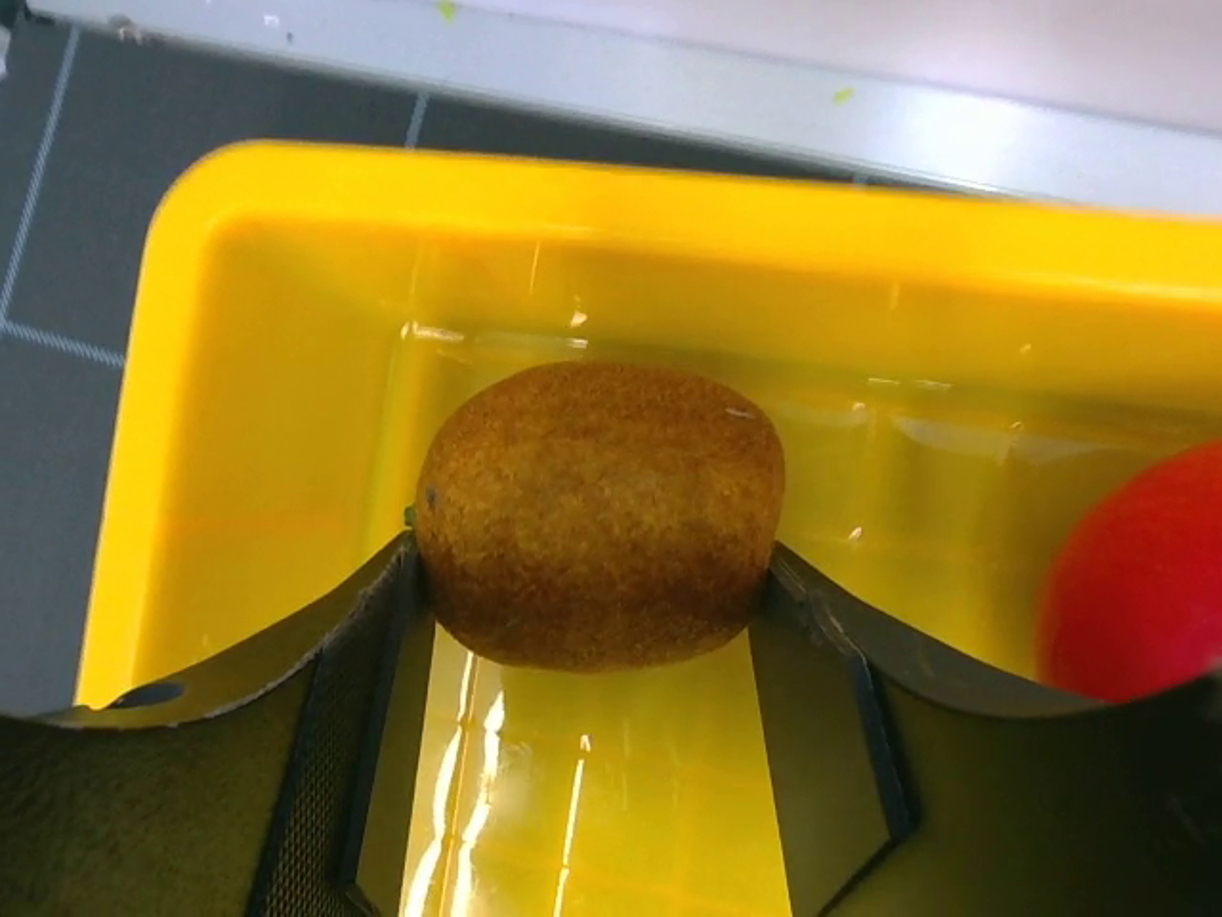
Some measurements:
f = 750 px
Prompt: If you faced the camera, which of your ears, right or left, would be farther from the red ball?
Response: Right

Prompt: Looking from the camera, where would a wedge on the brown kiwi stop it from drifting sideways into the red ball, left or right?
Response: Right

